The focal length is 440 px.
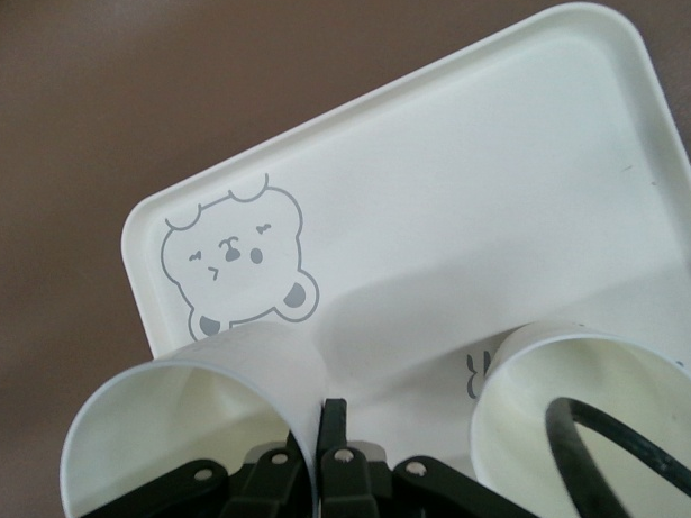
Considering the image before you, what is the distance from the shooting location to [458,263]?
0.757 ft

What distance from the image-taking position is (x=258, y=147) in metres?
0.253

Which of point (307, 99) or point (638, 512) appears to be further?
point (307, 99)

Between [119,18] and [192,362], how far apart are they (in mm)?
278

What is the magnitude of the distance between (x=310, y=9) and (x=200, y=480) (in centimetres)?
24.7

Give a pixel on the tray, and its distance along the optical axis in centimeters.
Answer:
(493, 161), 22.4 centimeters

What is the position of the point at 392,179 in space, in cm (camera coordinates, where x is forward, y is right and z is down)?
(24.0, 2.6, -4.4)

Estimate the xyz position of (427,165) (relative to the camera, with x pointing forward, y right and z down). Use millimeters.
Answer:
(234, 44, -50)

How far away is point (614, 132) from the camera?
207 mm

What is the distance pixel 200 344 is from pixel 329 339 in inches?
4.18

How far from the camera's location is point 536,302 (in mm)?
220

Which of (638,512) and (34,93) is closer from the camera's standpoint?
(638,512)

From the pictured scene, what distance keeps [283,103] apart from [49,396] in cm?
27.6

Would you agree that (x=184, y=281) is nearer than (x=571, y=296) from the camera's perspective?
No

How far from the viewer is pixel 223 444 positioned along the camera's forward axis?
17.8 centimetres

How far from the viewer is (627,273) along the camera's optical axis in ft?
0.679

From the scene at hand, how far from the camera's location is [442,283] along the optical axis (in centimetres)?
23.4

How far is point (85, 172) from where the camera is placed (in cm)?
30.5
